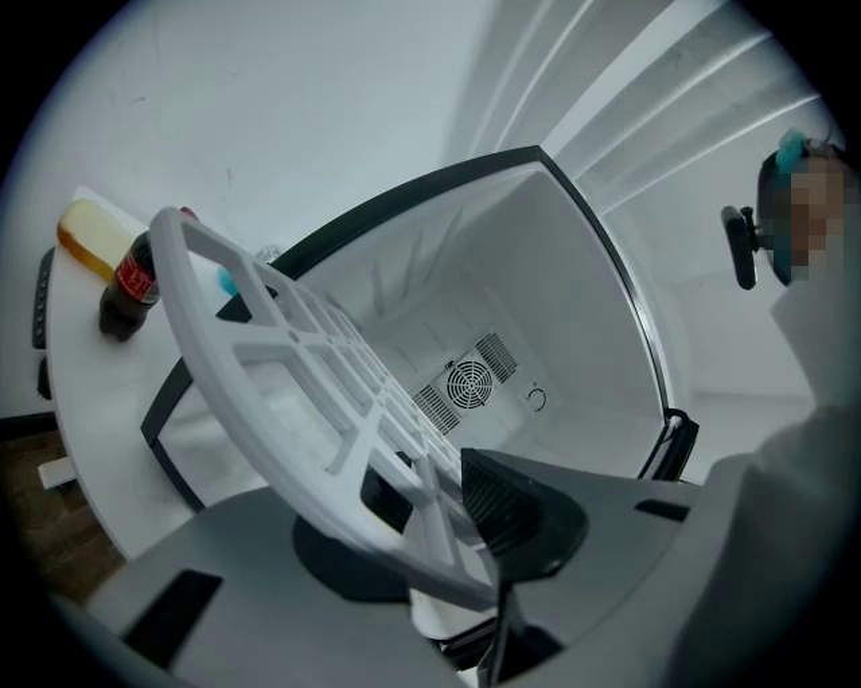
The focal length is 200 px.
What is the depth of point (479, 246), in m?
0.28
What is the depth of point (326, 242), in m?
0.10
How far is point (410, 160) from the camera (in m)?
0.54
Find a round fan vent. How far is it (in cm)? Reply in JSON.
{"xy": [468, 384], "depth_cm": 33.9}
